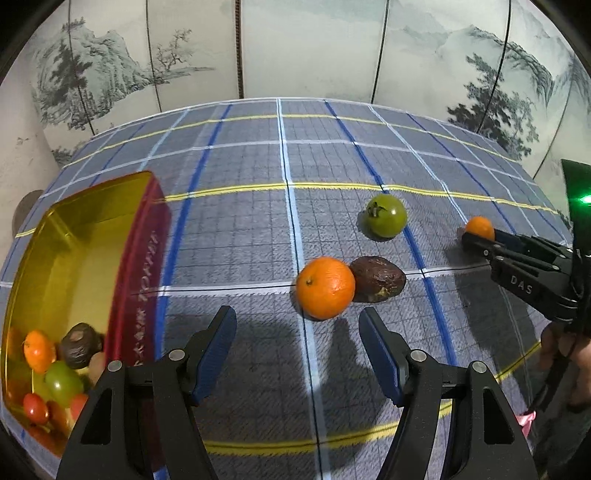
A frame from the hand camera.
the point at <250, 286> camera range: 15.8 centimeters
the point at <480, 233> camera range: 16.7 centimeters
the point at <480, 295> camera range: 15.5 centimeters
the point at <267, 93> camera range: 68.0 centimeters
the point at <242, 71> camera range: 59.6 centimeters
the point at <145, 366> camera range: 6.5 centimeters
